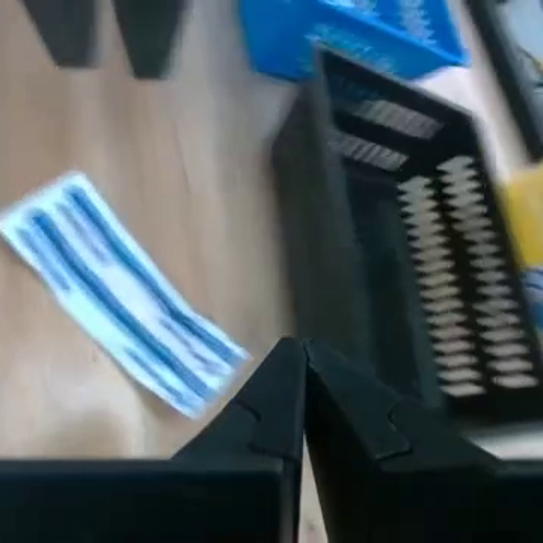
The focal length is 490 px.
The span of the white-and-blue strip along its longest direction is 9.2 centimetres.
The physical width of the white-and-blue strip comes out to 3.3 centimetres.
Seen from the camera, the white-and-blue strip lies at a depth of 16.4 centimetres.
